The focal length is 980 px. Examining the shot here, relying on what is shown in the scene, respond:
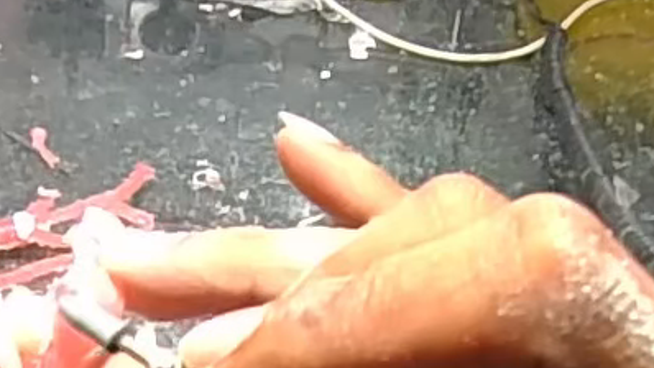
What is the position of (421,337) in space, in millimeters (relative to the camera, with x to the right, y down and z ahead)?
(11, 17, 111)

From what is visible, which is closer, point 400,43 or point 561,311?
point 561,311

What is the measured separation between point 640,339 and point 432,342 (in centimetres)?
2.2

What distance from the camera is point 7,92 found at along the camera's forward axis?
1.339ft

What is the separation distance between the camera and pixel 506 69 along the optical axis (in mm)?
465

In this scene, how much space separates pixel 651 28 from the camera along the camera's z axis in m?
0.522

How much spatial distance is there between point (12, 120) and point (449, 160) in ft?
0.590

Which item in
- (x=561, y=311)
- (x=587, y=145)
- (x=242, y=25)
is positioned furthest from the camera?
(x=242, y=25)

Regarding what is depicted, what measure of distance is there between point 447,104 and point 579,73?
0.078 m

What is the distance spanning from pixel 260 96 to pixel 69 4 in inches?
4.55

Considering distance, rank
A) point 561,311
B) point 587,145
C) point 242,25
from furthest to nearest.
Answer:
point 242,25
point 587,145
point 561,311

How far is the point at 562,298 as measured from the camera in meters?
0.105

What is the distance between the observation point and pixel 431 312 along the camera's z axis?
11.1 centimetres

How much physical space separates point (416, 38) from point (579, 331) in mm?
384

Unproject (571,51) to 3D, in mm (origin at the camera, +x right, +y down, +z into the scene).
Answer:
(122, -66, 486)

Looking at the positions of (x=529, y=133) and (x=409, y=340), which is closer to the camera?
(x=409, y=340)

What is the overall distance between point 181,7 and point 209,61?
1.90 inches

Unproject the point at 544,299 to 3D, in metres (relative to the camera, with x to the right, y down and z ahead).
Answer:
(0.023, 0.012, 0.105)

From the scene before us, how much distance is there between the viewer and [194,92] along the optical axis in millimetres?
424

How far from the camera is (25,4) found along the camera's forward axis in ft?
1.531

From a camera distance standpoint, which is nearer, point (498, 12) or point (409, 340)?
point (409, 340)

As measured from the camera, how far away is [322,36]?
469 mm

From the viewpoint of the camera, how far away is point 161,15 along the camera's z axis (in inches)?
18.45
